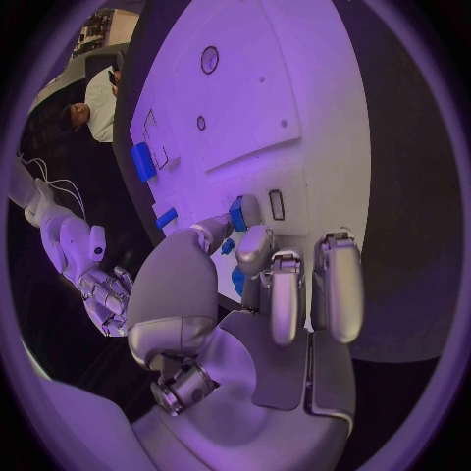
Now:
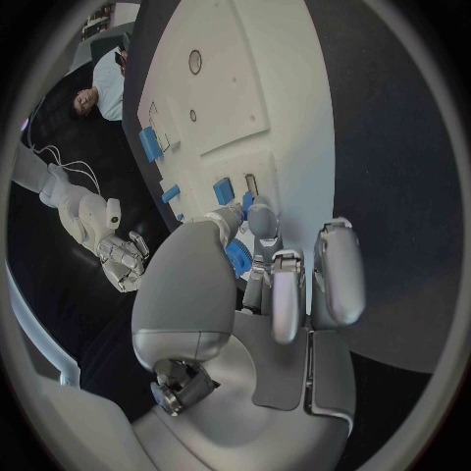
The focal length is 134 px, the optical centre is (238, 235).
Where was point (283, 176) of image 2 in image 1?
[313, 191]
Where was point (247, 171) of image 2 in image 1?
[272, 186]
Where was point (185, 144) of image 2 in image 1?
[187, 159]
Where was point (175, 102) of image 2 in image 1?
[177, 110]
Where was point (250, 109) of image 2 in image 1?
[281, 113]
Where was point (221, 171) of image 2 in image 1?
[234, 188]
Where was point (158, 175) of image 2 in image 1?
[150, 198]
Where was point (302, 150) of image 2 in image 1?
[337, 162]
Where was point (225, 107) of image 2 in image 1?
[247, 110]
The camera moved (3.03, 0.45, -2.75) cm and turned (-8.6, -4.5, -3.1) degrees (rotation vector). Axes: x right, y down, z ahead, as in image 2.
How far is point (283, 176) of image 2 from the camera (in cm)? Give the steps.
Same point in image 1: (313, 191)
Lens distortion: too large to triangulate
Depth by eye ~ 11.5 cm
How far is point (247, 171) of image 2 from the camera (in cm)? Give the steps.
Same point in image 1: (272, 186)
Lens distortion: too large to triangulate
Depth by eye ~ 13.0 cm
